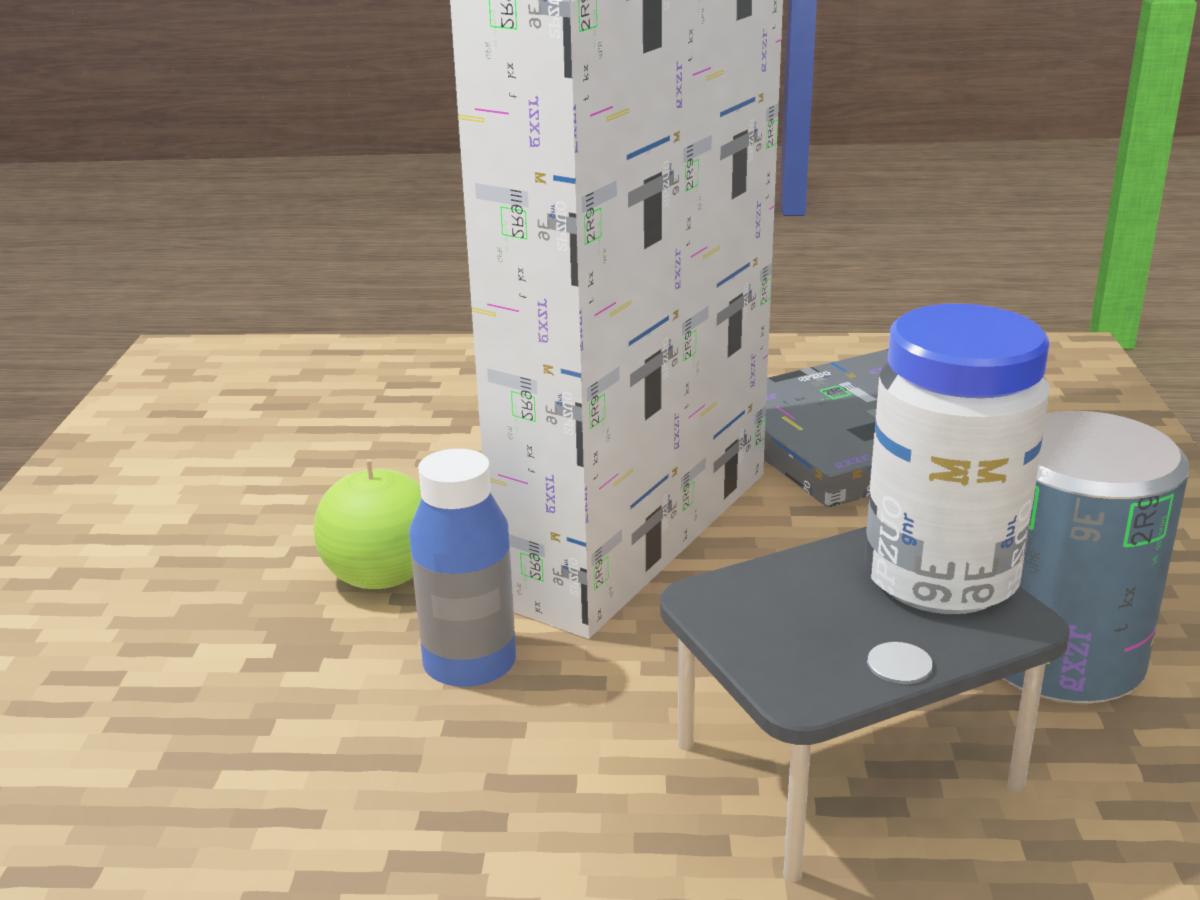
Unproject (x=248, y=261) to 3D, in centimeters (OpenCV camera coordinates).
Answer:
(-78.9, -42.3, 298.3)

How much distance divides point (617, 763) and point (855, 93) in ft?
11.22

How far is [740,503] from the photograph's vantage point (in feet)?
2.42

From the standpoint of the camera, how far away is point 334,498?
2.124 ft

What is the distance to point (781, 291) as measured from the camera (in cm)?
274.9

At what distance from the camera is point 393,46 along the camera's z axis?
3.63 metres

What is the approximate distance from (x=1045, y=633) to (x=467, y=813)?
23.3cm

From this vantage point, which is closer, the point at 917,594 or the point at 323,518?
the point at 917,594

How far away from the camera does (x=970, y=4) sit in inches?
141.59

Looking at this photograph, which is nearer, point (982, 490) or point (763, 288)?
point (982, 490)

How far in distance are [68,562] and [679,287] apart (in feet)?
1.16

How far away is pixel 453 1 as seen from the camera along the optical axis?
0.52 metres

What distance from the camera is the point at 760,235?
0.69 meters

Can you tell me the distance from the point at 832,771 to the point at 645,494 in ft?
0.54

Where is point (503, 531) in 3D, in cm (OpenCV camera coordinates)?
(-4.2, 3.5, 57.8)

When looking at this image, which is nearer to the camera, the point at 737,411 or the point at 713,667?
the point at 713,667

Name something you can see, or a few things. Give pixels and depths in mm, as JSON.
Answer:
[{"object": "bottle", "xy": [462, 572], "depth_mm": 570}, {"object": "jar", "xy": [956, 456], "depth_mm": 470}]

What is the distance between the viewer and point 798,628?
501 millimetres
